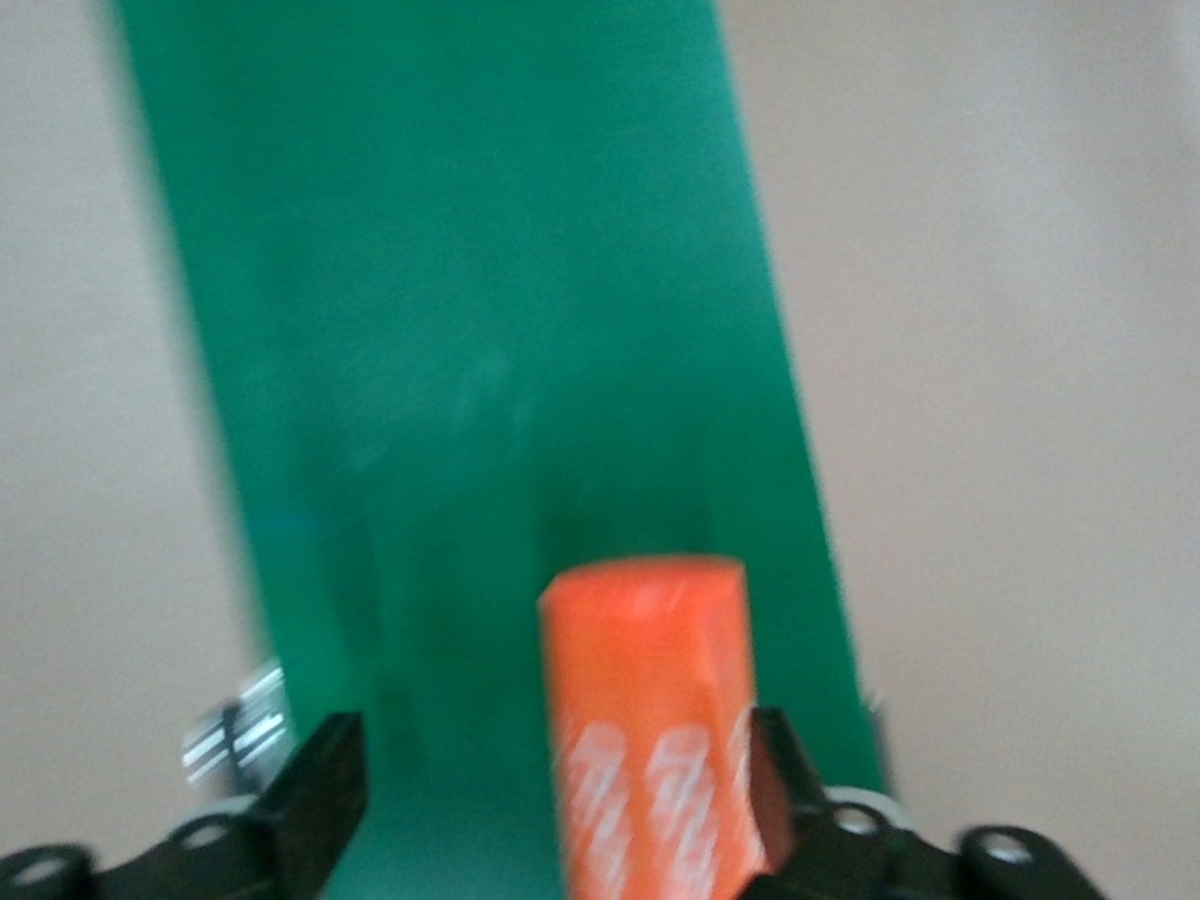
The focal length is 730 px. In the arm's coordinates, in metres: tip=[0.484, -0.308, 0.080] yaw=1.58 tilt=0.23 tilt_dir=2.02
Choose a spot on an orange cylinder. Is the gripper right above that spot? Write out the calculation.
Orange cylinder: pixel (645, 750)
Going straight down, the gripper lands at: (560, 733)
Offset right in the image ≈ 0.016 m
Offset up in the image ≈ 0.001 m
Image right, in the arm's axes = (cos(yaw), sin(yaw)) = (cos(1.58), sin(1.58)) = (-0.009, 1.000)
Image up, in the arm's axes = (-sin(yaw), cos(yaw)) = (-1.000, -0.009)
Move = offset right × image right + offset up × image up = 0.016 × (-0.009, 1.000) + 0.001 × (-1.000, -0.009) = (-0.001, 0.016) m
New position = tip + move = (0.484, -0.308) + (-0.001, 0.016) = (0.483, -0.292) m
Distance to move = √((-0.001)² + 0.016²) = 0.016 m
Lined up (within 0.02 m)? 0.016 < 0.02, so yes
